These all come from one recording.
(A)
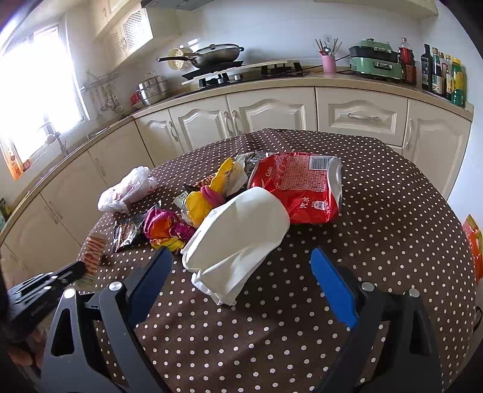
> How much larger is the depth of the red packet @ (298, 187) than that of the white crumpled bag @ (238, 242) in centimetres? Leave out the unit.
4.6
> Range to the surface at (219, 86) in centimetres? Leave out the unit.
79.0
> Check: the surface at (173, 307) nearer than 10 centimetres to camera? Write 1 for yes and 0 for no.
0
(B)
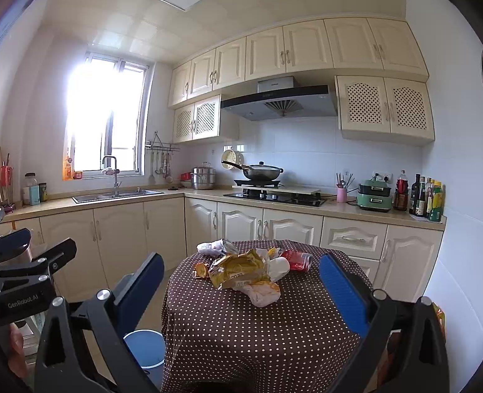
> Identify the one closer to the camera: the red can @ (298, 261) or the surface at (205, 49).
red can @ (298, 261)
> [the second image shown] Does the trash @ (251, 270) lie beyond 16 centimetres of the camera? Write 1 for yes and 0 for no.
1
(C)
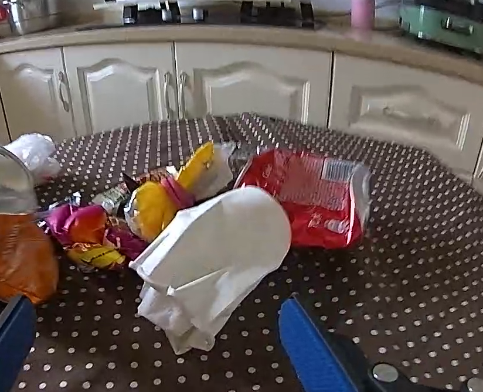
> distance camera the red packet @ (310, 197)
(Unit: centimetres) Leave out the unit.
25.3
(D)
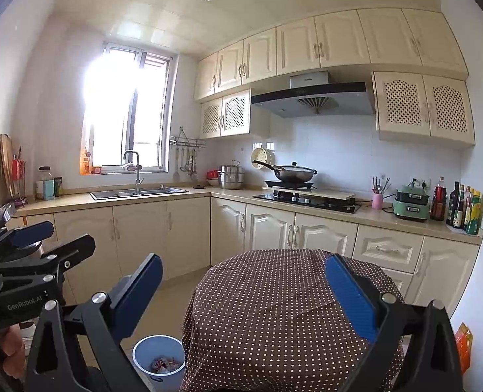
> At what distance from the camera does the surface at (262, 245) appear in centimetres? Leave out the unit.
143.2
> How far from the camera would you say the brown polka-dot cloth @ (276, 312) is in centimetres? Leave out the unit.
39.0
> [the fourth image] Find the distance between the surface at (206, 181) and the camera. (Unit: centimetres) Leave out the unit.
236.8
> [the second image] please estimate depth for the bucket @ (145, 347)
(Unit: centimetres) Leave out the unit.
65.0
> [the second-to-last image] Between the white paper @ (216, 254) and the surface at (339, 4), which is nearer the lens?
white paper @ (216, 254)
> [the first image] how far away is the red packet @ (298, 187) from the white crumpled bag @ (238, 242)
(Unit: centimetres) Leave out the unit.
8.6
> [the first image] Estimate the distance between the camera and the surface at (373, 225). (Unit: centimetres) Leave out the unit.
15.3
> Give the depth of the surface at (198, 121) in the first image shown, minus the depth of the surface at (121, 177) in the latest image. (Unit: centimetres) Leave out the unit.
-68.4
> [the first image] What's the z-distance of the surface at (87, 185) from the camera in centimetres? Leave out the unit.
88.9
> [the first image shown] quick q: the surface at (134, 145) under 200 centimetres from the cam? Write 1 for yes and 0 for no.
1
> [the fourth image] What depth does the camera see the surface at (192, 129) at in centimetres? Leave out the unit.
215.7
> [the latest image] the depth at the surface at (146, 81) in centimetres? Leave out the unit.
178.9
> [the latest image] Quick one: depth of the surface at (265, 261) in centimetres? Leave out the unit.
65.3
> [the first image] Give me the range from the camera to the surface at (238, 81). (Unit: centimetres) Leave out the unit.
77.3
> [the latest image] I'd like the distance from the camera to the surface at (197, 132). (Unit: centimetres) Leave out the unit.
221.2
